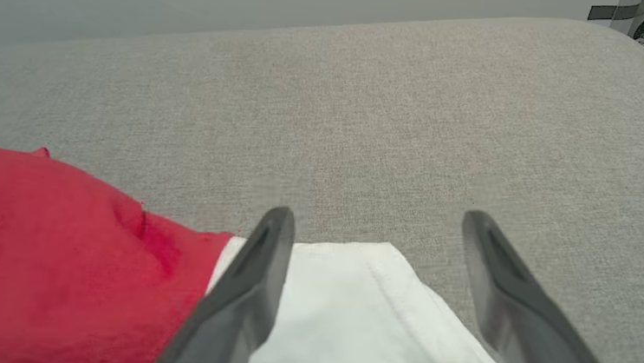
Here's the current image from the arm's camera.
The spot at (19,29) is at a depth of 681mm.
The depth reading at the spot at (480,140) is 267mm.
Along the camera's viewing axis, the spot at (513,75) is 321mm out.
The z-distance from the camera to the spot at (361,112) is 296mm.
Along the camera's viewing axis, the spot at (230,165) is 265mm out.
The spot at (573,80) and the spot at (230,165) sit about 268mm from each other.
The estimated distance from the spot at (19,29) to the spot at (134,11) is 199mm.
